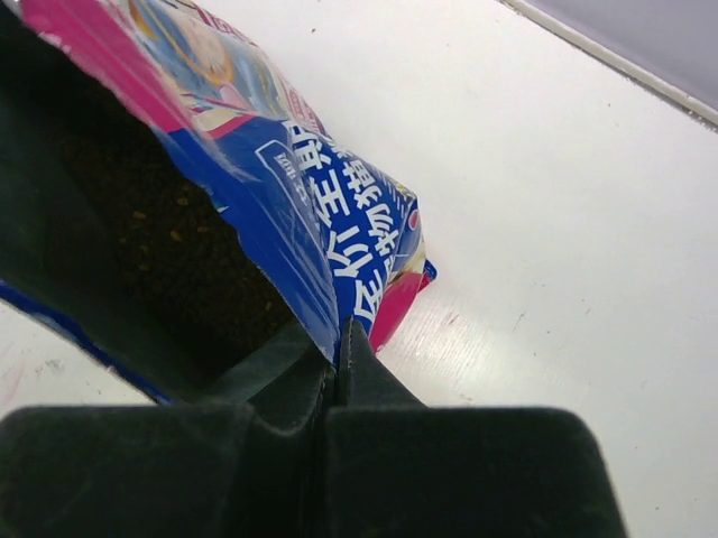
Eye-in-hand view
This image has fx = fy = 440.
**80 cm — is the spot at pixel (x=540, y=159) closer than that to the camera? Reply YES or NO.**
YES

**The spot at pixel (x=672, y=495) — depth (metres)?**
Somewhere near 0.427 m.

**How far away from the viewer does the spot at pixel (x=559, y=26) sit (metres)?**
Depth: 0.464 m.

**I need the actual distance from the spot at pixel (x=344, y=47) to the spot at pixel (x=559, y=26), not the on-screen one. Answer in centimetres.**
Straight line: 23.2 cm.

